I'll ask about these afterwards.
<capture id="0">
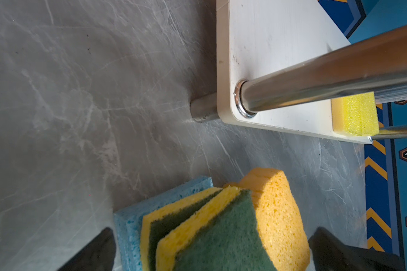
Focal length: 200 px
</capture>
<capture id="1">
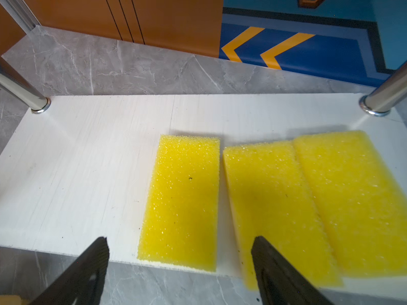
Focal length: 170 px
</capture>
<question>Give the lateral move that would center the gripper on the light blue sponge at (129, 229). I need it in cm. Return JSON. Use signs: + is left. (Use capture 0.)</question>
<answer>{"left_cm": 5}</answer>
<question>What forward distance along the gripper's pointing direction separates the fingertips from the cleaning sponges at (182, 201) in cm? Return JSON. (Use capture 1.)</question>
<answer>{"value_cm": 6}</answer>
